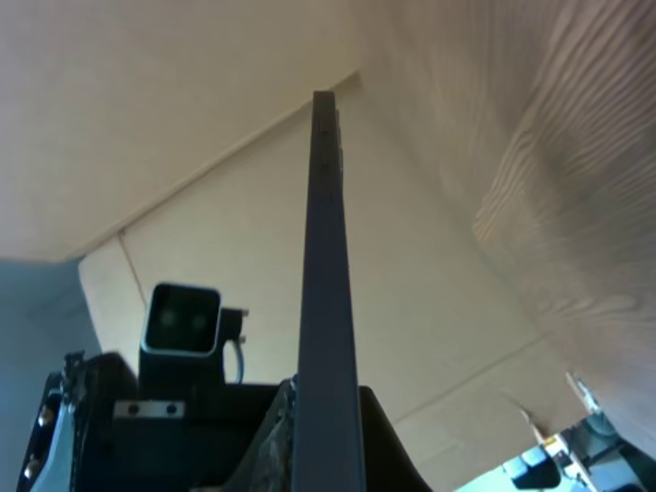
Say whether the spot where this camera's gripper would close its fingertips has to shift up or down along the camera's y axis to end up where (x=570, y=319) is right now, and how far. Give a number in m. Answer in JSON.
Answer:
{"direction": "down", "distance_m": 0.059}

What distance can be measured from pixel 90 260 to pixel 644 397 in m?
1.083

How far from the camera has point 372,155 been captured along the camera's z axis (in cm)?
89.3

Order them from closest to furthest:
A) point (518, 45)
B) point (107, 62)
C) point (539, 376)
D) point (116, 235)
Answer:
point (518, 45), point (107, 62), point (539, 376), point (116, 235)

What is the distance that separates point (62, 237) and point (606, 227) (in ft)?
3.168

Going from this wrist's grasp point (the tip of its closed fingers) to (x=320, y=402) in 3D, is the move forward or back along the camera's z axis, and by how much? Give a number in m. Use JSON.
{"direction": "back", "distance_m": 0.030}

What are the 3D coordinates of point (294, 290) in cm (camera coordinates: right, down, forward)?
(-6.6, 8.9, 89.4)

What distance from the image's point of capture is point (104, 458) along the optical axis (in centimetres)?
21.8

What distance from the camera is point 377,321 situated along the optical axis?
857 millimetres

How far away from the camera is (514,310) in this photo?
0.793 m

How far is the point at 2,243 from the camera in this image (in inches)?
33.20

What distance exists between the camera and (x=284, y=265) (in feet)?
2.973

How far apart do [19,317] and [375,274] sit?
7.082ft

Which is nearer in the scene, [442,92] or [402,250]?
[442,92]

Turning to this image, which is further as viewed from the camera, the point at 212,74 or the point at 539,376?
the point at 539,376

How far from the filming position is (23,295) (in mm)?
2252

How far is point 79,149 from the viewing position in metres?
0.708

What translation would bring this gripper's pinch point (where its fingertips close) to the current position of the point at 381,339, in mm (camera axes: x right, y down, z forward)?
(102, 146, 757)

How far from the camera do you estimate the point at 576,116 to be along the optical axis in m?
0.269

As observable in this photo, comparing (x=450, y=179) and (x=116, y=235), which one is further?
(x=116, y=235)

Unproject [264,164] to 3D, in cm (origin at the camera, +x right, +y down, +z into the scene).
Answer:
(-13.3, -17.2, 94.1)

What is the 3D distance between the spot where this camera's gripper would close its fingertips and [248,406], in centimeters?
17.7

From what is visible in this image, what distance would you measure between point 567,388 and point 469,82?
24.07 inches

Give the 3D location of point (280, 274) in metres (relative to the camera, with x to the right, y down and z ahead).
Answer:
(-0.094, 0.057, 0.907)

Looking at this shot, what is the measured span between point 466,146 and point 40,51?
0.506 metres

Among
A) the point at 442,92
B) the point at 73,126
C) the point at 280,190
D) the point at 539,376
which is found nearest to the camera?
the point at 442,92

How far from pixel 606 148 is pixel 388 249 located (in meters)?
0.609
